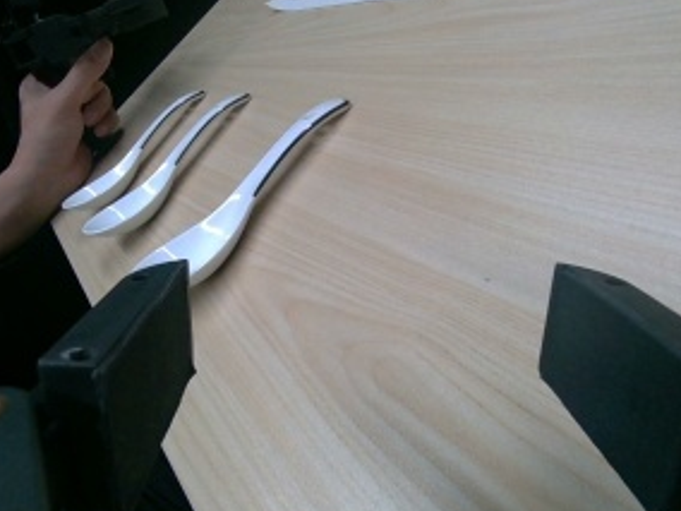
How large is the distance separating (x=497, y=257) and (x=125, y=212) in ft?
0.749

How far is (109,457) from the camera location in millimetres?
66

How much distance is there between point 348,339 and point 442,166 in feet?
0.236

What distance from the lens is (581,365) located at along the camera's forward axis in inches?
3.48

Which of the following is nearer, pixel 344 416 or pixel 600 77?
pixel 344 416

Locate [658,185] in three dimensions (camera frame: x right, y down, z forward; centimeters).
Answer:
(8.2, -1.8, 13.7)

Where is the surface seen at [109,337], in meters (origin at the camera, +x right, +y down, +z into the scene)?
(-0.032, 0.011, 0.070)

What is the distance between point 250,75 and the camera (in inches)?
14.33

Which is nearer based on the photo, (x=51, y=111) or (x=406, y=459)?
(x=406, y=459)

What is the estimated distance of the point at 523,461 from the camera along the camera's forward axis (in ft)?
0.381

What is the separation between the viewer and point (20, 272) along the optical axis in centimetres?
42.9

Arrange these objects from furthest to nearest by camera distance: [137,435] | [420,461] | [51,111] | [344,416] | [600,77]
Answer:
[51,111], [600,77], [344,416], [420,461], [137,435]

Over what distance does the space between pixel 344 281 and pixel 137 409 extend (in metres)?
0.115

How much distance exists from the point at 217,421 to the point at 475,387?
0.302ft

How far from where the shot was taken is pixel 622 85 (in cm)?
16.5

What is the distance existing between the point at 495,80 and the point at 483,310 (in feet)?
0.337

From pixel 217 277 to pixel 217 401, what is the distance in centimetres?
6.6

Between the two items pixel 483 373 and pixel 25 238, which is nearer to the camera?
pixel 483 373

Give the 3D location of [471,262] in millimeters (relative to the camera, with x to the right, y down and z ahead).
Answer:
(39, 2, 157)

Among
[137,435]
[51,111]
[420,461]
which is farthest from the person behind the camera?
[51,111]

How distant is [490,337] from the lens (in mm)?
139

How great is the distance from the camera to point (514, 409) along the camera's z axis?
0.124m

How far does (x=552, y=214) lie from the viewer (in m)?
0.151
